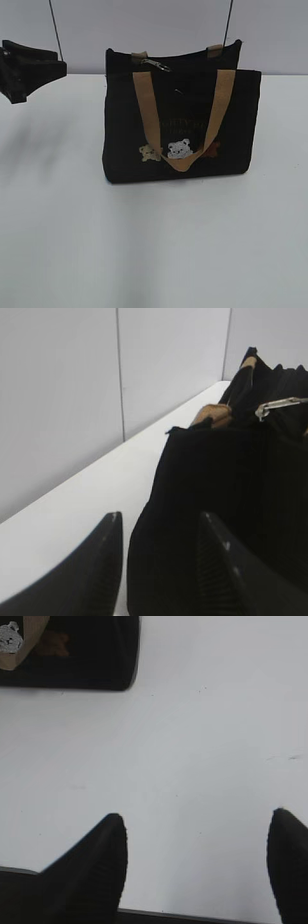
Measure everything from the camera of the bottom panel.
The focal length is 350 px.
The left/right displacement of the bag at (26, 648) relative to the tool tip is 18 cm left.
The bag at (26, 648) lies ahead of the gripper tips, along the gripper axis, by 29 cm.
Aiming the end effector at the bag at (26, 648) requires, in the camera image, a move up.
